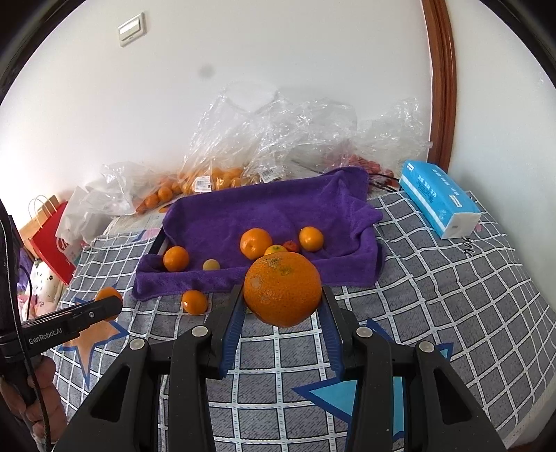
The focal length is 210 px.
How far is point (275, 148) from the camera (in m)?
0.40
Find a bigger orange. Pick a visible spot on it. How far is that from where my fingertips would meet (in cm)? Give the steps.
Where the fingertips would meet: pixel (284, 296), depth ≈ 12.9 cm
Bigger orange: pixel (282, 291), depth ≈ 9.8 cm
Ahead = object depth − fingertip depth = 9.8 − 12.9 = -3.1 cm
Right of the fingertips ≈ -0.1 cm
Down from the fingertips ≈ -1.1 cm
Total distance = √(ahead² + right² + down²) = √((-3.1)² + (-0.1)² + (-1.1)²) = 3.3 cm
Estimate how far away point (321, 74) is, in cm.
39.0
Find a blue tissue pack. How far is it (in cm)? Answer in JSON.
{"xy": [444, 204], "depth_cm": 24.5}
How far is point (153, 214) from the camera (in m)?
0.44
